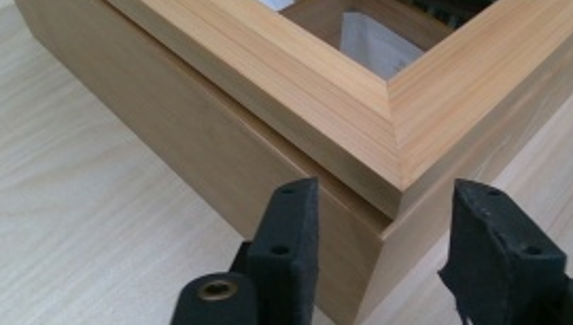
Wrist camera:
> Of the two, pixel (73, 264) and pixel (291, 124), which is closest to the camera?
In the depth comparison of pixel (73, 264) and pixel (291, 124), the closer one is pixel (291, 124).
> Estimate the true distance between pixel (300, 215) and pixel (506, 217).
Measured point to point, pixel (300, 215) and pixel (506, 217) are 3.8 cm apart.
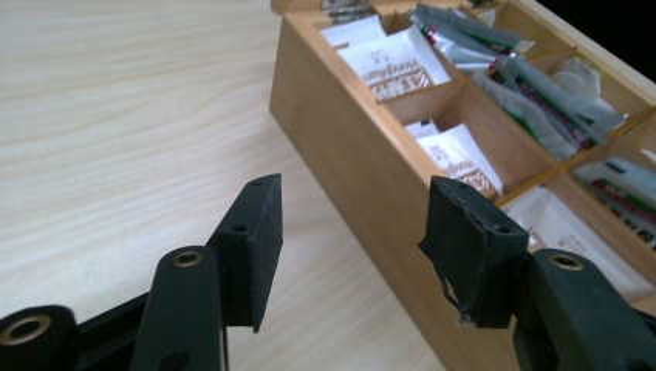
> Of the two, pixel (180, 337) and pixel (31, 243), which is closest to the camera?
In the depth comparison of pixel (180, 337) and pixel (31, 243), the closer one is pixel (180, 337).
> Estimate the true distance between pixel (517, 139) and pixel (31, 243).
Measured point to point, pixel (517, 139) and pixel (31, 243) are 25.2 cm apart.
